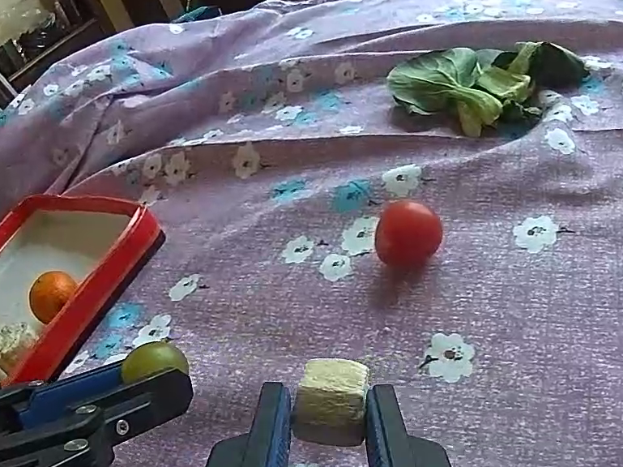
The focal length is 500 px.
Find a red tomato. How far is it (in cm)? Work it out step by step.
Pixel: (407, 236)
Edge pixels: (399, 266), (419, 202)
Size in the image = √((419 − 399)² + (266 − 202)²) = 67 px
Real size ≈ 3.2 cm
Depth = focal length × real size / size in the image = 500 × 3.2 / 67 = 23.9 cm
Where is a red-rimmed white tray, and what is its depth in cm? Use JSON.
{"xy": [96, 240], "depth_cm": 35.7}
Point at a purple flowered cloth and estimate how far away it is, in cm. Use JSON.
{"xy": [560, 335], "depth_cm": 18.9}
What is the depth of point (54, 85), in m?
0.46
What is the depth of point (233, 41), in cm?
57.5
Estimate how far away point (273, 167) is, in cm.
34.9
